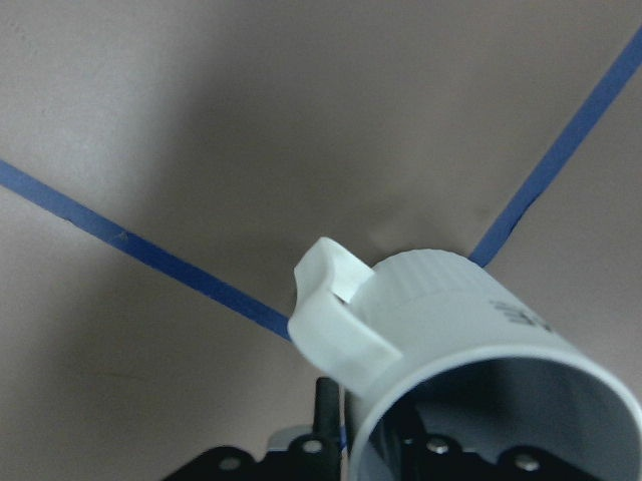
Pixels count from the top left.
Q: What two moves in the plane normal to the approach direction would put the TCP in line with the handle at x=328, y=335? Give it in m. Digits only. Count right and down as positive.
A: (-0.011, -0.034)
